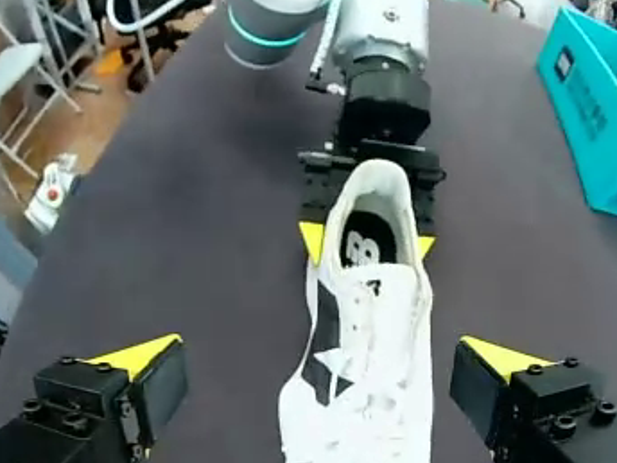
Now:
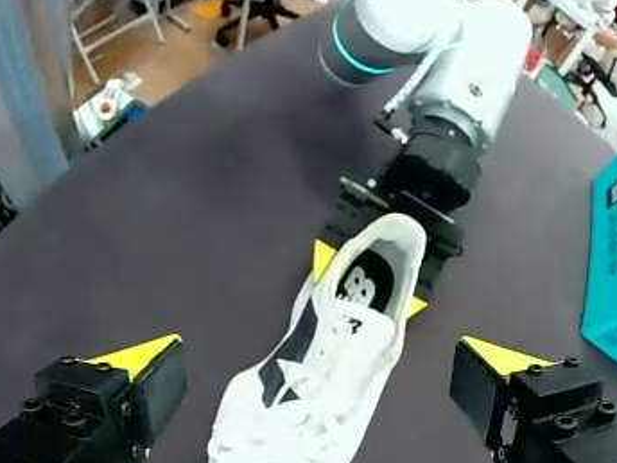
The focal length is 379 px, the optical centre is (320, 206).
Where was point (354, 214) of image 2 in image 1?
[325, 182]
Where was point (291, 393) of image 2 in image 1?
[343, 382]
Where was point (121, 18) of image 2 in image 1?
[33, 107]
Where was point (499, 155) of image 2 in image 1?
[438, 71]
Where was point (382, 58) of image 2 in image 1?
[290, 25]
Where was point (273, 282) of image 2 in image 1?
[275, 279]
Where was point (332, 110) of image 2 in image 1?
[261, 98]
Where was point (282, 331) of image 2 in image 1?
[307, 325]
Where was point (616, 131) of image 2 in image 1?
[536, 16]
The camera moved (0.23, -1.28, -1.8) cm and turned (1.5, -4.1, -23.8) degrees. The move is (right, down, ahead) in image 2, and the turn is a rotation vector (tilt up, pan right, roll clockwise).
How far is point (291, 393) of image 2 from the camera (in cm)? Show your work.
Match in image 1: (343, 382)
Lens distortion: too large to triangulate
Depth by eye ~ 23.7 cm
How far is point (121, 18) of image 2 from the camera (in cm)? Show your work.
Match in image 1: (33, 107)
Lens distortion: too large to triangulate
Depth by eye ~ 165.8 cm
